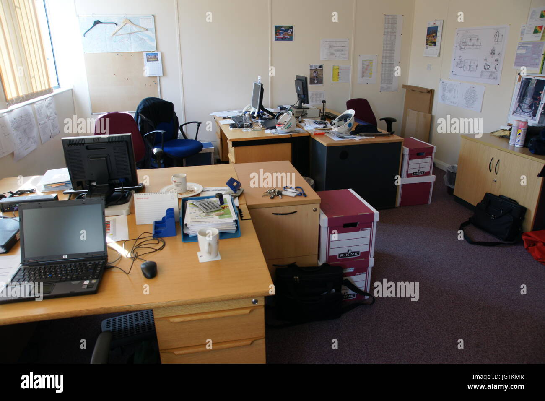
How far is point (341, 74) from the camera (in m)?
5.47
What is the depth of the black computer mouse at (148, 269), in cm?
154.1
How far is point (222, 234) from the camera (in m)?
1.85
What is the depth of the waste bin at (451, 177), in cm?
435.2
